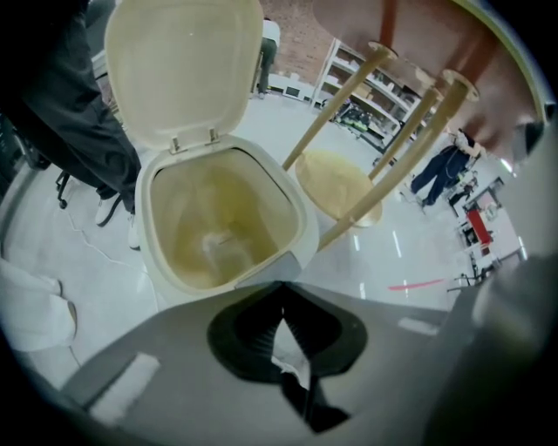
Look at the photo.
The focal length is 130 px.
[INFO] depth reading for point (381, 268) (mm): 603
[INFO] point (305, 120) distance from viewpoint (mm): 1516
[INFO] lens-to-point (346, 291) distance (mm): 498
